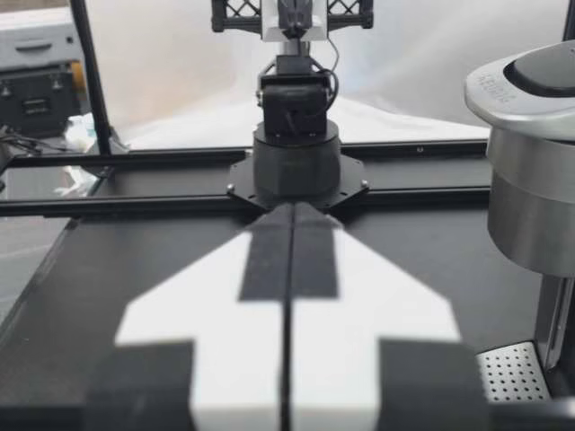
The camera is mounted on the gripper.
Is the spot at (211, 50) in excess of 700 millimetres from the lens? Format: JSON
Answer:
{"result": true}
Under 800 millimetres from the camera, the spot at (528, 370)? Format: JSON
Answer:
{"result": true}
Which is nearest the camera out of the spot at (231, 151) and the spot at (72, 319)? Format: JSON
Answer:
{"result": "spot at (72, 319)"}
Identify whichever of the spot at (402, 45) and the spot at (481, 250) lies farther from the camera. Format: JSON
Answer:
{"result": "spot at (402, 45)"}
Compute the depth of the spot at (119, 168) in camera coordinates. Measure in mm. Format: JSON
Answer:
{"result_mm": 958}
